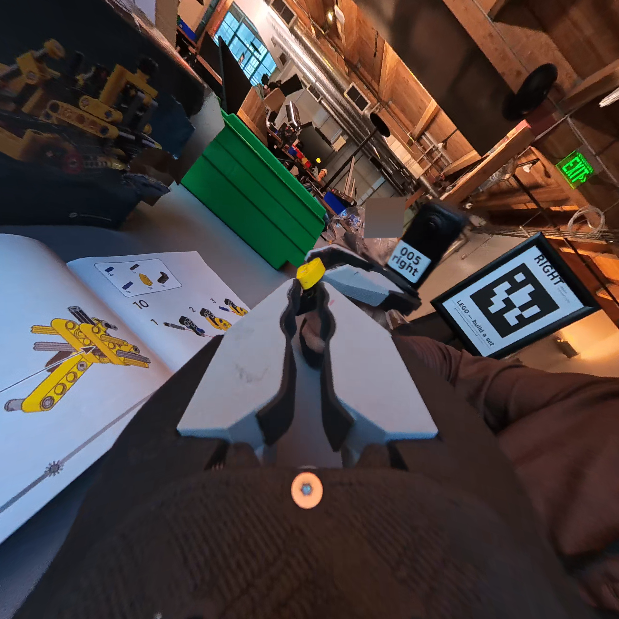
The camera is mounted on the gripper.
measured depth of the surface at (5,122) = 0.11m
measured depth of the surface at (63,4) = 0.09m
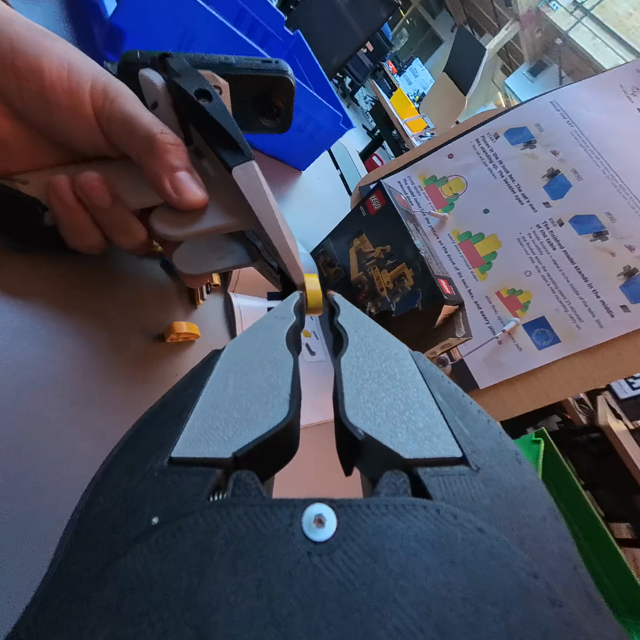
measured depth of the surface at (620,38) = 4.18m
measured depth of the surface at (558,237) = 0.32m
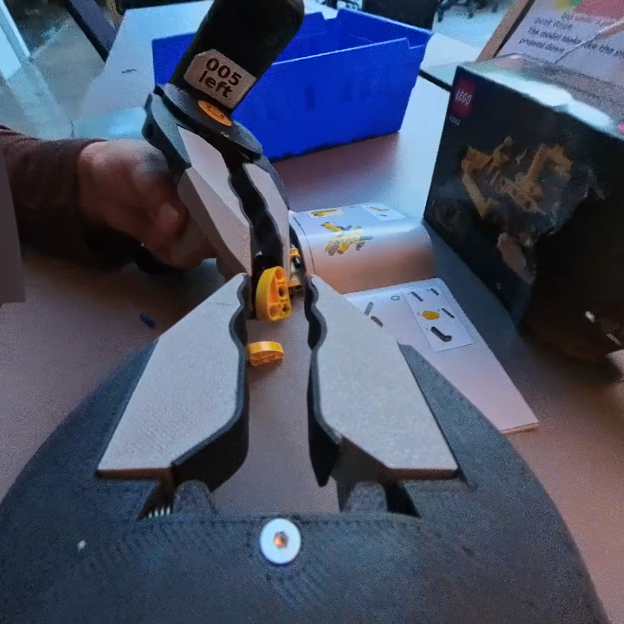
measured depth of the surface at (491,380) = 0.22m
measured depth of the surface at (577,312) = 0.25m
